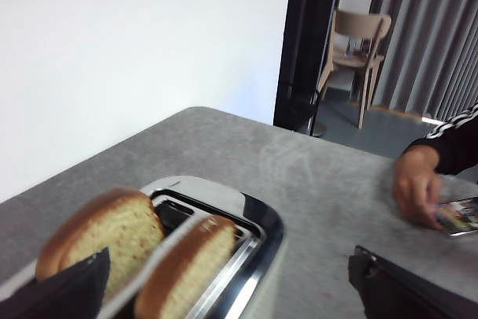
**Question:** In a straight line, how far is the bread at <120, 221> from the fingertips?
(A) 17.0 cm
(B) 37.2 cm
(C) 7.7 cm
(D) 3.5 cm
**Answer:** A

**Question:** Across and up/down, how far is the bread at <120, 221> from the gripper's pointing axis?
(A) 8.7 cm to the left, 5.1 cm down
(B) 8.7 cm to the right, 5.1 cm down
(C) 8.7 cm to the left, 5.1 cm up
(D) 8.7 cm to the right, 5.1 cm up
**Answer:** A

